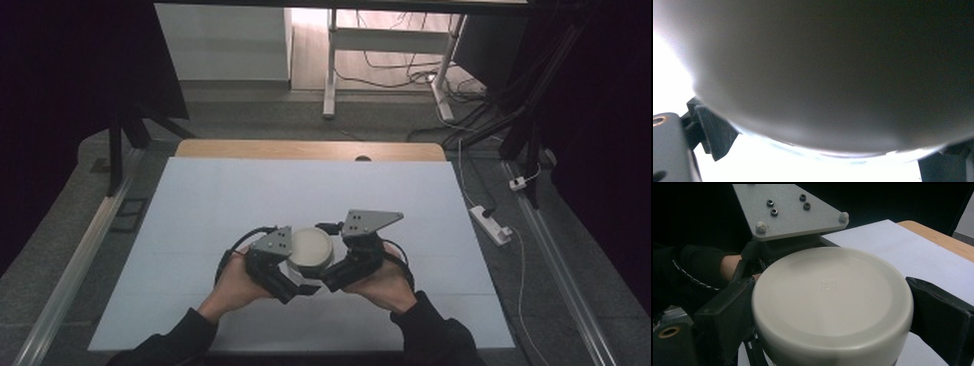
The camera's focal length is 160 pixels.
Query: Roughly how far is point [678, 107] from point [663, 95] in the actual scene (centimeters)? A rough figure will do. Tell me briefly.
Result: Around 3 cm.
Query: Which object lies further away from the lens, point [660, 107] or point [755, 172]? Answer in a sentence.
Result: The more distant is point [660, 107].
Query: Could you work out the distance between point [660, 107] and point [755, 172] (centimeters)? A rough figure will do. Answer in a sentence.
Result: I get 15 cm.
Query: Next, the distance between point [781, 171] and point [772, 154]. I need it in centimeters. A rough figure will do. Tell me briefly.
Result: ~2 cm
